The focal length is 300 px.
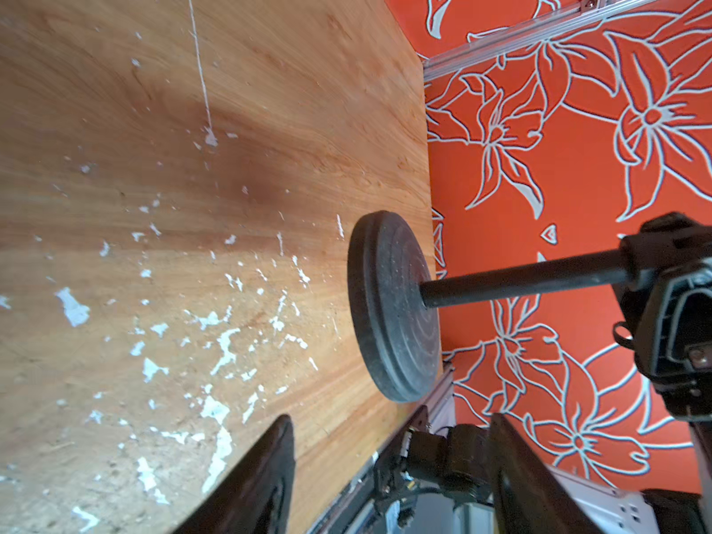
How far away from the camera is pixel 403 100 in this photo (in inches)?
23.48

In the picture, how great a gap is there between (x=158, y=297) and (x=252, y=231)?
0.089 m

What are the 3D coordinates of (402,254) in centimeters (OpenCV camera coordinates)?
(2.8, -0.7, 17.7)

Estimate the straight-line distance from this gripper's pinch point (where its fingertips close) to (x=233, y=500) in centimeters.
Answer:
4.7

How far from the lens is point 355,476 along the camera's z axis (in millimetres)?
388

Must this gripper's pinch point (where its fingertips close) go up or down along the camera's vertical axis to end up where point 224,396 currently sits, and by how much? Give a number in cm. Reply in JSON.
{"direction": "down", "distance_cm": 4.6}

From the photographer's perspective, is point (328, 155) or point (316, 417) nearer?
point (316, 417)

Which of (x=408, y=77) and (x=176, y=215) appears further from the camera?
(x=408, y=77)

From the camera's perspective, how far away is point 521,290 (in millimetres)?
158

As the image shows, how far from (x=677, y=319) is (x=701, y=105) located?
67.9 cm

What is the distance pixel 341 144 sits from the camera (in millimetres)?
404

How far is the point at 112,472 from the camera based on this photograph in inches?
7.55

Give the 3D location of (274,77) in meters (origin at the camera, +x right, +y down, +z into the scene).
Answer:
(-0.080, -0.180, 0.309)

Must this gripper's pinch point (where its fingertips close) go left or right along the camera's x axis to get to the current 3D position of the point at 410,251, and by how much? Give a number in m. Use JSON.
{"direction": "right", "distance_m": 0.024}

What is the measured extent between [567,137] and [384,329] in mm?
722

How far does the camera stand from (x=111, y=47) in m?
0.199

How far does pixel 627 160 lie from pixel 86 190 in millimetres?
820

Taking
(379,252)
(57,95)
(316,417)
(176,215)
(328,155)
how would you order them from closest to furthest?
(379,252) < (57,95) < (176,215) < (316,417) < (328,155)

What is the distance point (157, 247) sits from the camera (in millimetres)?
216

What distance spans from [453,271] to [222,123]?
63.8 centimetres

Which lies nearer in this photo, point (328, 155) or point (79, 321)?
point (79, 321)

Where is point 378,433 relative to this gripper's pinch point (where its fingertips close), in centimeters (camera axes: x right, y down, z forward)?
(2.5, 18.0, 34.7)

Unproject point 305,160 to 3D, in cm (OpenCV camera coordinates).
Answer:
(-5.4, -11.2, 34.1)

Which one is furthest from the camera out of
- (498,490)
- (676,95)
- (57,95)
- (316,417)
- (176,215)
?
(676,95)

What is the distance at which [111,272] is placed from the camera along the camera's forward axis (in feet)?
0.640

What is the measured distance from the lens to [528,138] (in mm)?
658

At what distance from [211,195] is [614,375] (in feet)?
2.566
